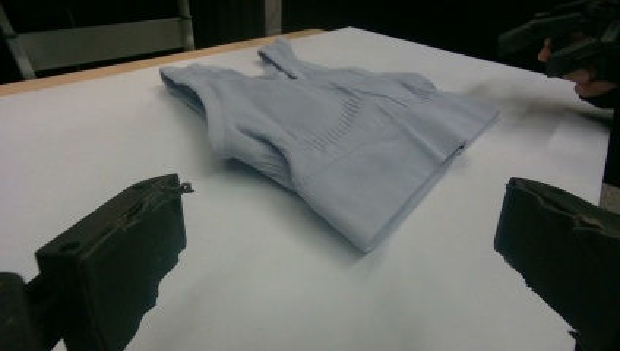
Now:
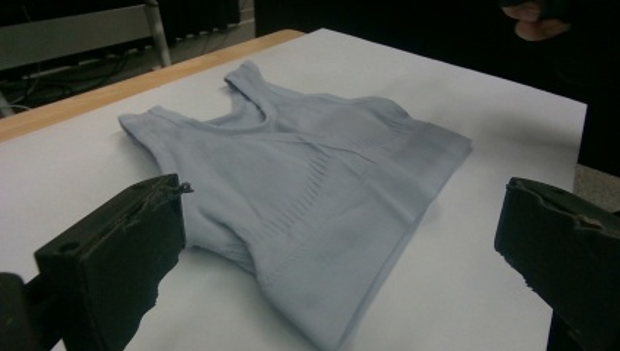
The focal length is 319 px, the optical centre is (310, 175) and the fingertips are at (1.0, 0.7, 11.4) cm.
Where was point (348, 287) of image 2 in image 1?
[381, 202]
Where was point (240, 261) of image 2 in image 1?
[275, 173]
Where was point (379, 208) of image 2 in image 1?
[410, 145]
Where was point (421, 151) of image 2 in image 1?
[449, 112]
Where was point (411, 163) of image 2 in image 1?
[442, 113]
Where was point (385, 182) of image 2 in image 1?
[416, 123]
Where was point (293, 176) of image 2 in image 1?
[326, 111]
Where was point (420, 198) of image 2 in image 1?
[452, 140]
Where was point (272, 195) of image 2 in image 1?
[307, 122]
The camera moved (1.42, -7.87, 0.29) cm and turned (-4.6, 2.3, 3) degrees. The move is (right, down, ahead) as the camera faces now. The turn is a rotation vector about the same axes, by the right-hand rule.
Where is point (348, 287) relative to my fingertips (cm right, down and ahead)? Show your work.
Match in image 1: (381, 202)
Lens distortion: small
Without the rotation = (381, 202) rotated by (4.6, -2.3, -3) degrees = (368, 173)
Disparity in y = 173 − 287 = -114 px
Pixels from centre = 173 − 175 = -2 px
Depth = (focal length × move down − pixels from centre × move ahead) / disparity = (319 × (-7.87) − (-2) × 0.29) / (-114) = (-2510.53 − (-0.58)) / (-114) = -2509.95 / (-114) = 22.0 cm
Right of the camera = (x − centre x) × depth / focal length = (348 − 310) × 22.0 / 319 = 2.6 cm
Down from the camera = (y − centre y) × depth / focal length = (287 − 175) × 22.0 / 319 = 7.7 cm
From the fingertips = (right, down, depth) − fingertips = (2.6, 7.7, 22.0) − (1.0, 0.7, 11.4) = (1.6, 7.0, 10.6) cm
Between the fingers? no
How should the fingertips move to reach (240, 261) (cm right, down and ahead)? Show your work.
Match in image 1: (275, 173)
Lens distortion: small
Without the rotation = (275, 173) rotated by (4.6, -2.3, -3) degrees = (261, 149)
Disparity in y = 149 − 261 = -112 px
Pixels from centre = 149 − 175 = -26 px
Depth = (focal length × move down − pixels from centre × move ahead) / disparity = (319 × (-7.87) − (-26) × 0.29) / (-112) = (-2510.53 − (-7.54)) / (-112) = -2502.99 / (-112) = 22.3 cm
Right of the camera = (x − centre x) × depth / focal length = (240 − 310) × 22.3 / 319 = -4.9 cm
Down from the camera = (y − centre y) × depth / focal length = (261 − 175) × 22.3 / 319 = 6.0 cm
From the fingertips = (right, down, depth) − fingertips = (-4.9, 6.0, 22.3) − (1.0, 0.7, 11.4) = (-5.9, 5.3, 10.9) cm
Between the fingers? no
